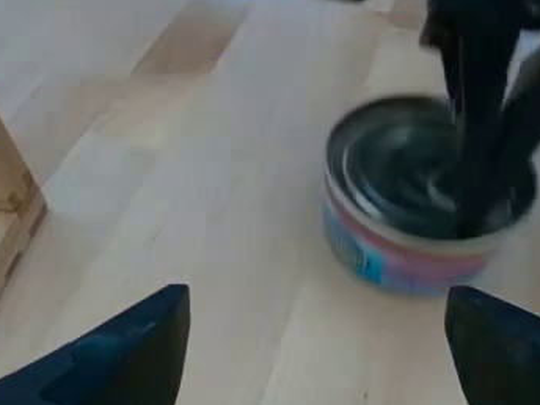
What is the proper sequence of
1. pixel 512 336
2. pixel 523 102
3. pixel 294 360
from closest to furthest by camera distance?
pixel 512 336 < pixel 523 102 < pixel 294 360

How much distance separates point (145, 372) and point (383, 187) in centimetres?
14.1

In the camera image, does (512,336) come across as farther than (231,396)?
No

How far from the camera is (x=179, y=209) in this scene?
0.243 m

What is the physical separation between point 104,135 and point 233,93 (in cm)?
7.7

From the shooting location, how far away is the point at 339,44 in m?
0.329

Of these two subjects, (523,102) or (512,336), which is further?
(523,102)

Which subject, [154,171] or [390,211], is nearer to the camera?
[390,211]

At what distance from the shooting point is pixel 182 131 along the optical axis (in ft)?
0.909

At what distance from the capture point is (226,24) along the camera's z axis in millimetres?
341

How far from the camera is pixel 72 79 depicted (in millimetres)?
302

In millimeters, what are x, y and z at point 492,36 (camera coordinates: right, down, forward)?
(70, -52, 163)

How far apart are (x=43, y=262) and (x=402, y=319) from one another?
0.516ft

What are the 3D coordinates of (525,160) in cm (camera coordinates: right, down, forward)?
(9.0, -1.5, 18.0)

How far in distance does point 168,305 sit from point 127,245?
5.64 inches

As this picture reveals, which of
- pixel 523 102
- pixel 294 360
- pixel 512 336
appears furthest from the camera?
pixel 294 360

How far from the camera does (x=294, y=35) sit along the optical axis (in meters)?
0.335

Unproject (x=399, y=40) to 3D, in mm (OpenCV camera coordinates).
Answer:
(84, -105, 334)

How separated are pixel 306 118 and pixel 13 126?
0.161 meters

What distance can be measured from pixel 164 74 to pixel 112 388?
0.264 meters

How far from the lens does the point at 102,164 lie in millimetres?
261

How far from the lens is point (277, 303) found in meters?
0.213

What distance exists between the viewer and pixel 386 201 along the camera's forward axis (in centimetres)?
19.6
